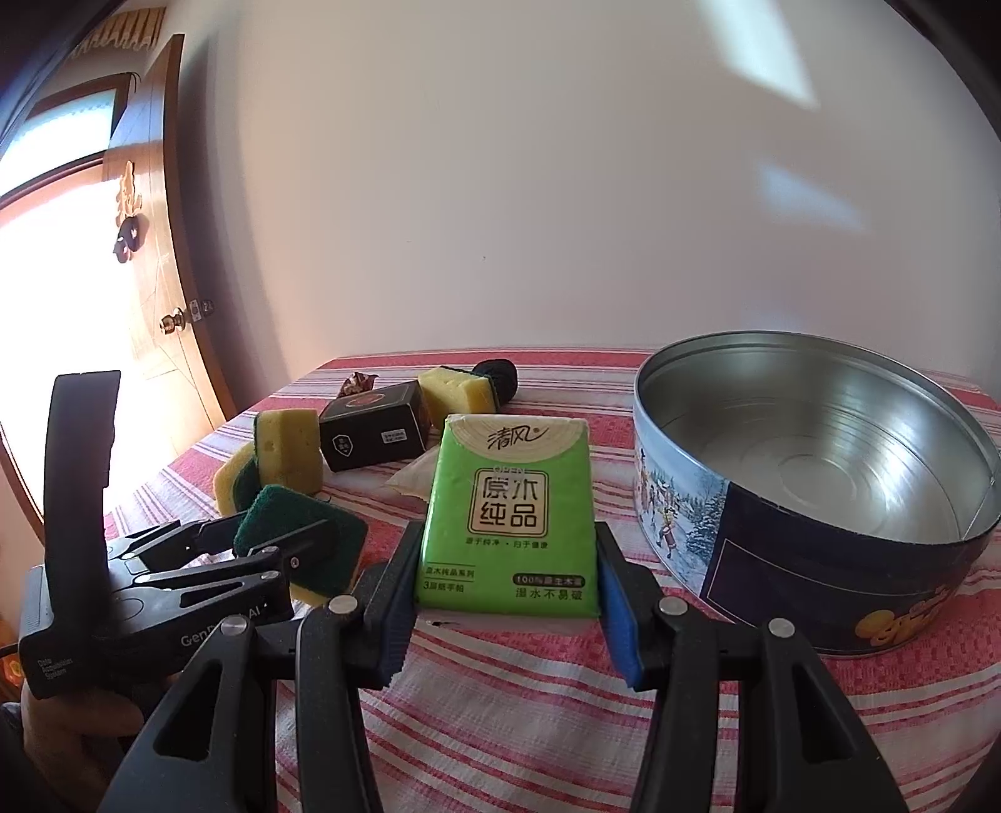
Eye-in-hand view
1. What's the grasp width for the green tissue pack located at (507, 520)?
About 4.6 centimetres, judging by the image.
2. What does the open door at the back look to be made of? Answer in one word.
Wood
3. Estimate the real-world distance between the open cookie tin located at (814, 501) and the green tissue pack located at (507, 520).
Roughly 21.4 centimetres in a straight line.
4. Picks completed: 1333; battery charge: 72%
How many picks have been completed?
1333 picks
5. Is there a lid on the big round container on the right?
No, it's open.
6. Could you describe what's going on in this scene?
A black gripper is holding a small green packet with Chinese writing above a table covered in a red and white striped cloth. A large open round tin sits on the right, while sponges, a black box and another gripper are on the left. Behind them are a plain pale wall and an open wooden door with bright light coming in.
